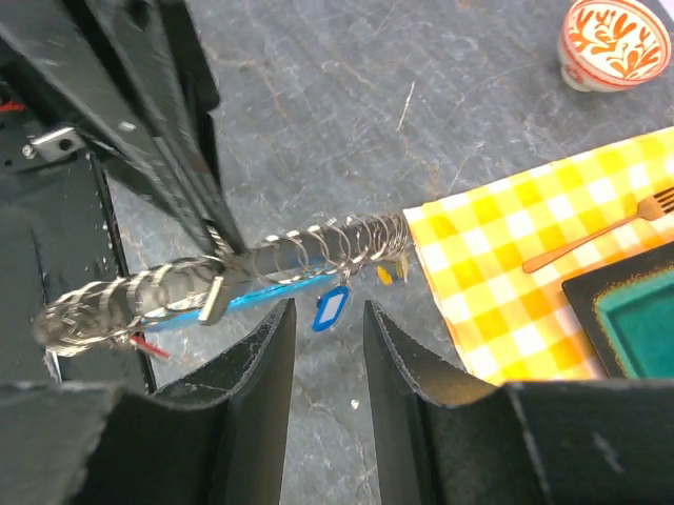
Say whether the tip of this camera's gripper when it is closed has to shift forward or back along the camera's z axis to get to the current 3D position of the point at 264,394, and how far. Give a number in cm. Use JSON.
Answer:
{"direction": "back", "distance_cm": 6.5}

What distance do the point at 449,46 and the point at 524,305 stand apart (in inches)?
11.98

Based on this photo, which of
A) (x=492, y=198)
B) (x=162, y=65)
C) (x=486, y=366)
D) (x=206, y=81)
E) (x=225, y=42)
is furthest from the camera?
(x=225, y=42)

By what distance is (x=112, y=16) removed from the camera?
0.399ft

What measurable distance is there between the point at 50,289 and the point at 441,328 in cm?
34.3

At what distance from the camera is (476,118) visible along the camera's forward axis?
17.56 inches

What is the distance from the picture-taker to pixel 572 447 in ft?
0.102

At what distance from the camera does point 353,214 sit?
0.398 meters

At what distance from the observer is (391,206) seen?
0.405 metres

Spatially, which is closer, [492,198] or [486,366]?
[486,366]

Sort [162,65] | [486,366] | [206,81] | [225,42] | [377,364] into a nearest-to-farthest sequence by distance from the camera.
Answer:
[377,364] < [162,65] < [206,81] < [486,366] < [225,42]

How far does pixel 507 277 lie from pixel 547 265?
46mm

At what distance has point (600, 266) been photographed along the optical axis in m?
0.404

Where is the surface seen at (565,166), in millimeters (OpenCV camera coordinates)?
(241, -91, 429)

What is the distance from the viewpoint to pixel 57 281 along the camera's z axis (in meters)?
0.350

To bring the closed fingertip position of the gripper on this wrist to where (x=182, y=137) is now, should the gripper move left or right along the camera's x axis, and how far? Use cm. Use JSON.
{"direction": "left", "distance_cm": 4.8}

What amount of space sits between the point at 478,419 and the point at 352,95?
1.436ft

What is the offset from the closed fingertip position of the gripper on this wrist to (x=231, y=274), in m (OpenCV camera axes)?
(-0.034, -0.014, -0.005)

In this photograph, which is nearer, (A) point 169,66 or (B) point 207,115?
(A) point 169,66

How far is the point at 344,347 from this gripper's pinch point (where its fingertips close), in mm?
221

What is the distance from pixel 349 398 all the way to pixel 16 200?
344 millimetres

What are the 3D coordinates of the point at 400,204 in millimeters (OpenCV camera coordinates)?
(65, -48, 406)

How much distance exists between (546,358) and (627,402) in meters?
0.385

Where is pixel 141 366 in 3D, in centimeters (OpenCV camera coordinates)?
(-16.1, 9.4, 33.9)

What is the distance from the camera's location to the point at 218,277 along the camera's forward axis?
141 mm

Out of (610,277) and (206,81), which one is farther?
(610,277)

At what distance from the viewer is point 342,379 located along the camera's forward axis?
35.3 centimetres
